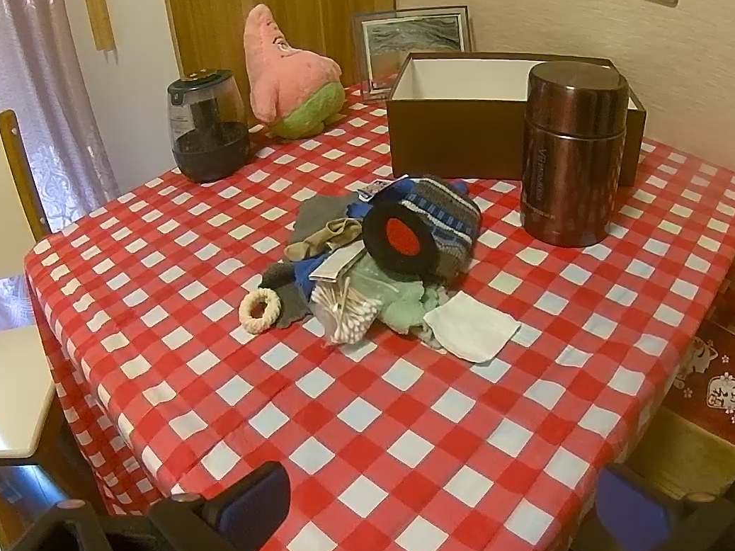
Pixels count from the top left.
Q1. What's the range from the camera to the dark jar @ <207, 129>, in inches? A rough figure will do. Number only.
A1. 27

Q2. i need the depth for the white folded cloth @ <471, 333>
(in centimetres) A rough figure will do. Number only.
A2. 49

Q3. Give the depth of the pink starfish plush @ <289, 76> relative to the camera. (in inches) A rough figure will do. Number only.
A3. 29

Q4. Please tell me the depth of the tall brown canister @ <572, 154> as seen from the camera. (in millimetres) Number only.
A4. 515

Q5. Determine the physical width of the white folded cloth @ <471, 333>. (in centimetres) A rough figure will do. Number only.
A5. 7

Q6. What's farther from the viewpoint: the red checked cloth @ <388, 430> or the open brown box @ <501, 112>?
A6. open brown box

